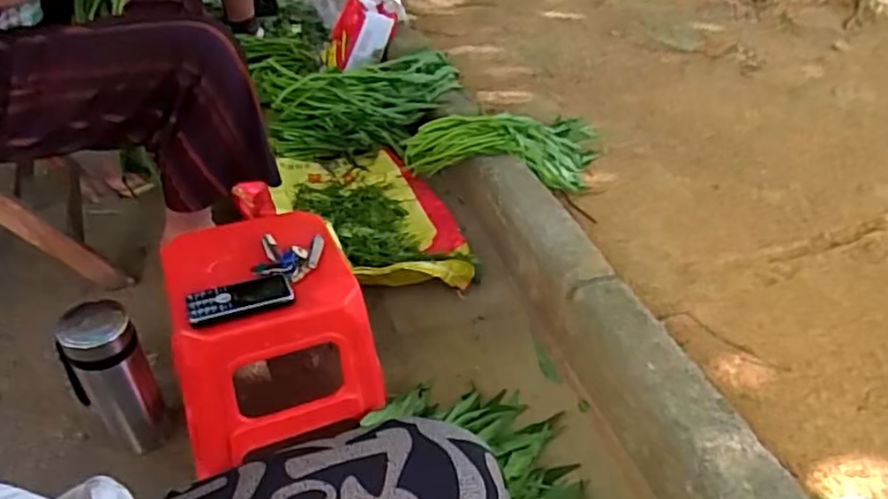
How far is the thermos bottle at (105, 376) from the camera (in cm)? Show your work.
Edge pixels: (80, 302), (141, 453)
Actual size ≈ 21.8 cm
Size in pixels = √((141 − 80)² + (453 − 302)²) = 163 px
Focal length ≈ 650 px
Depth = focal length × actual size ÷ size in pixels = 650 × 21.8 ÷ 163 = 86.9 cm
